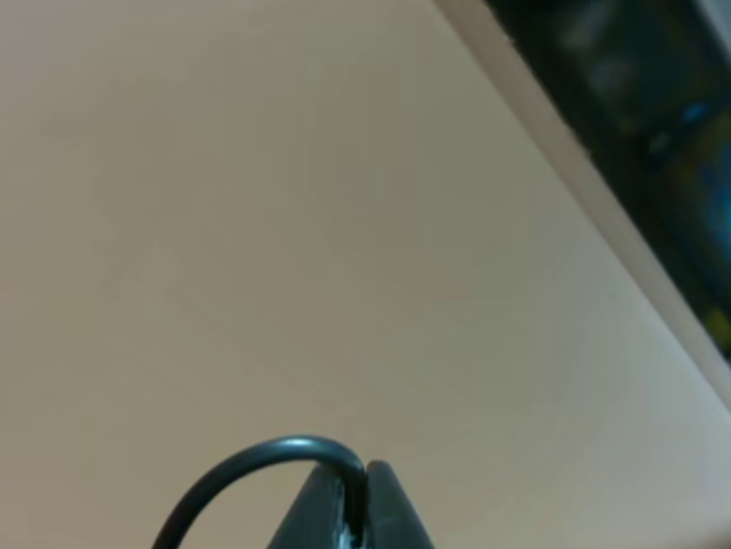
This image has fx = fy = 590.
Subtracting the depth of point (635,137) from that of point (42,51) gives -78.5 inches.
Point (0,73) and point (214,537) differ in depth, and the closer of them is point (0,73).
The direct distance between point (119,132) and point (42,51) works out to 2.9 inches.
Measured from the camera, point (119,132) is 18.1 inches away.
